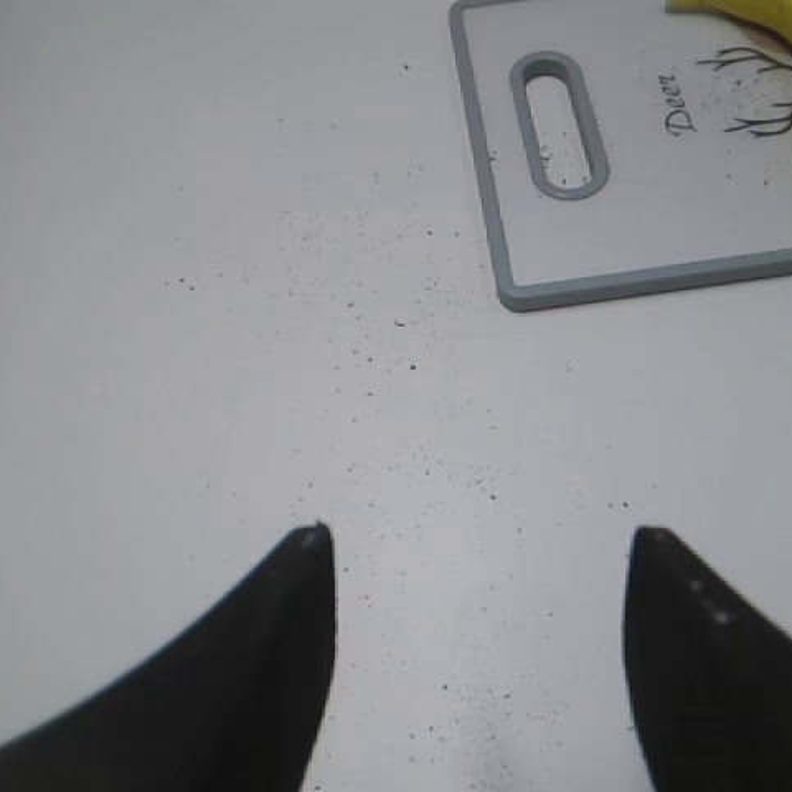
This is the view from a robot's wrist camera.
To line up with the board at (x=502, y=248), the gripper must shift right.
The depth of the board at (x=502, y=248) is 39.1 cm.
